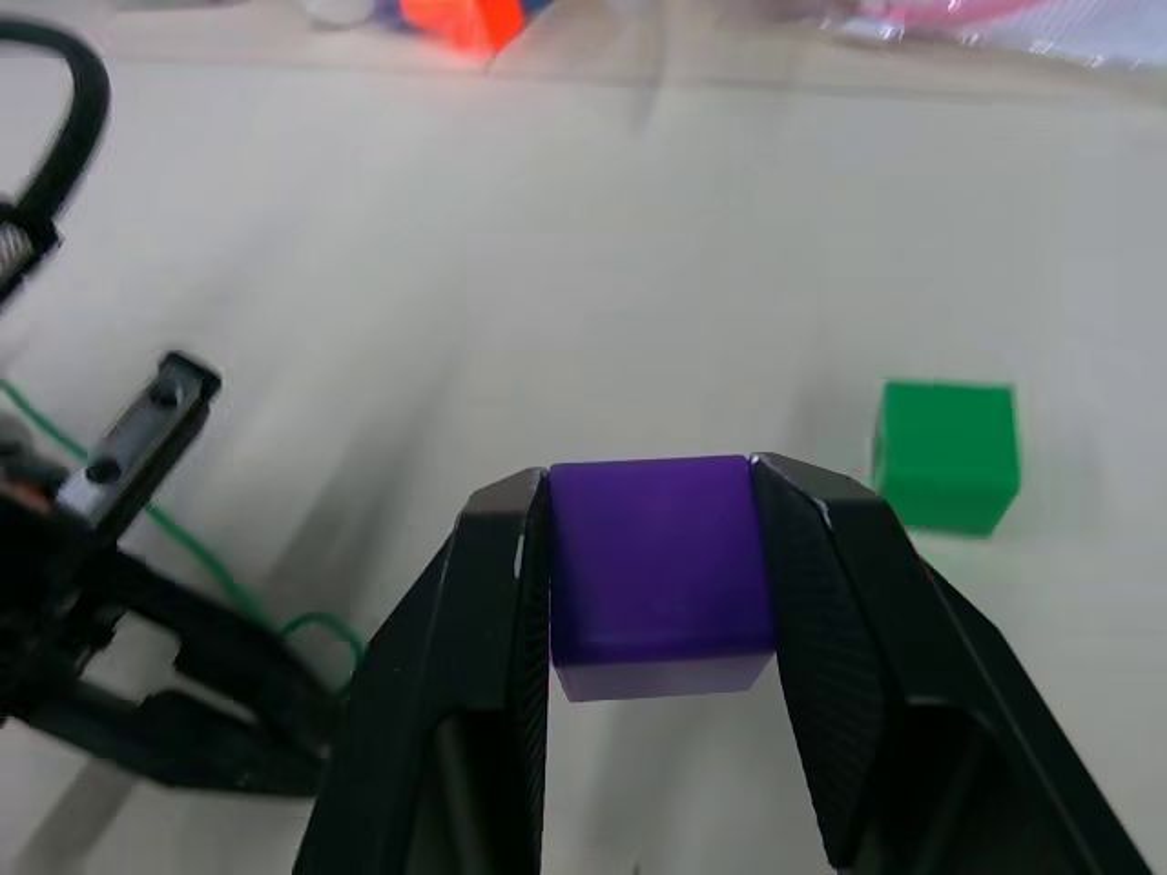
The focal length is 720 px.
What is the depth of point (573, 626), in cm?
8.8
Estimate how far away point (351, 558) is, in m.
0.210
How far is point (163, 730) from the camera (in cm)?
14.4
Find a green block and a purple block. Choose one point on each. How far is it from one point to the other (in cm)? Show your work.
Green block: at (945, 460), depth ≈ 16.5 cm
Purple block: at (659, 573), depth ≈ 9.0 cm
Offset in the image plane ≈ 7.5 cm
Depth offset = 16.5 - 9.0 = 7.5 cm
Total distance = √(offset in the image plane² + depth offset²) = √(7.5² + 7.5²) = 10.6 cm
